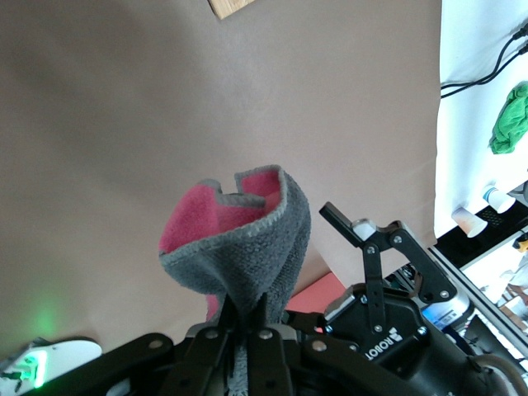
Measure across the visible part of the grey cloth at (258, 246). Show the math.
Actual size ~ 6.3 cm
Edges: (213, 293), (305, 198)
Size in the image = sqrt((305 - 213)**2 + (293 - 198)**2) = 132 px
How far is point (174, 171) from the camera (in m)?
0.528
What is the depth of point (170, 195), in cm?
55.7
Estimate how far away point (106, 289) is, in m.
0.642
